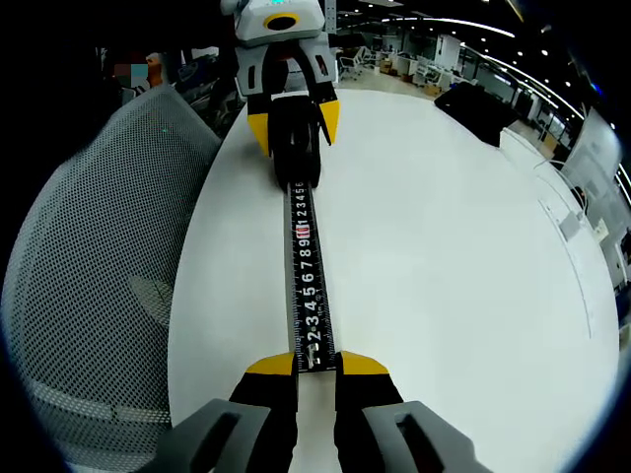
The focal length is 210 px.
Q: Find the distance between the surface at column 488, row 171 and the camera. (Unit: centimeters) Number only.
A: 24.2
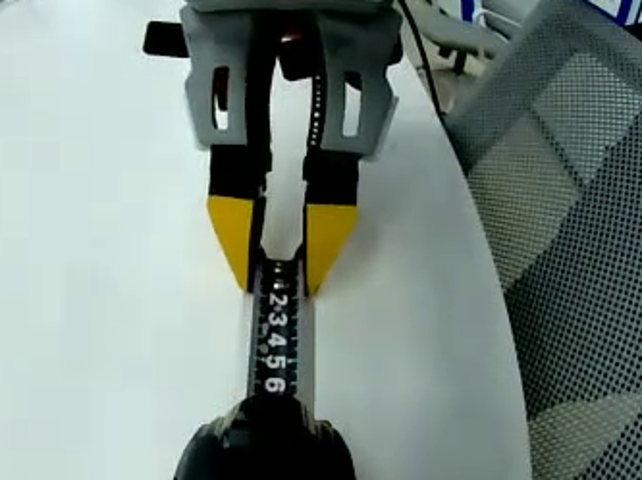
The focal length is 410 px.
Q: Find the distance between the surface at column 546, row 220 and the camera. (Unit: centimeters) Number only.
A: 23.4
